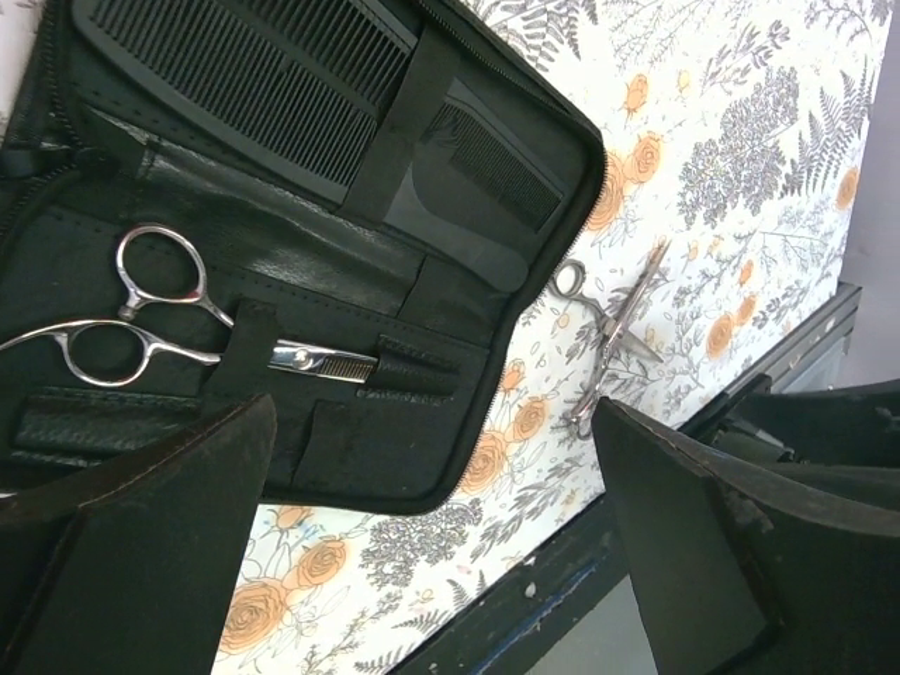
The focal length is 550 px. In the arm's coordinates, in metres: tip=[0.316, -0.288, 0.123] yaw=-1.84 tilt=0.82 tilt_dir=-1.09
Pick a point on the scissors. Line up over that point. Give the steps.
Scissors: at (296, 357)
Spot straight below the gripper: (290, 323)
Offset right in the image ≈ -0.002 m
Offset up in the image ≈ -0.013 m
Image right, in the arm's axes = (cos(yaw), sin(yaw)) = (cos(-1.84), sin(-1.84)) = (-0.266, -0.964)
Image up, in the arm's axes = (-sin(yaw), cos(yaw)) = (0.964, -0.266)
Move = offset right × image right + offset up × image up = -0.002 × (-0.266, -0.964) + (-0.013) × (0.964, -0.266) = (-0.012, 0.005) m
Target = tip + move = (0.316, -0.288) + (-0.012, 0.005) = (0.304, -0.283) m
Distance to move = √((-0.012)² + 0.005²) = 0.013 m
Lined up already (within 0.02 m)? 0.013 < 0.02, so yes
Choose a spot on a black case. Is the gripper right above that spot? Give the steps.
Black case: at (380, 183)
Spot straight below the gripper: (290, 323)
Offset right in the image ≈ 0.038 m
Offset up in the image ≈ 0.052 m
Image right, in the arm's axes = (cos(yaw), sin(yaw)) = (cos(-1.84), sin(-1.84)) = (-0.266, -0.964)
Image up, in the arm's axes = (-sin(yaw), cos(yaw)) = (0.964, -0.266)
Move = offset right × image right + offset up × image up = 0.038 × (-0.266, -0.964) + 0.052 × (0.964, -0.266) = (0.040, -0.050) m
Target = tip + move = (0.316, -0.288) + (0.040, -0.050) = (0.356, -0.338) m
Distance to move = √(0.040² + (-0.050)²) = 0.064 m
Lined up (within 0.02 m)? 0.064 ≥ 0.02, so no
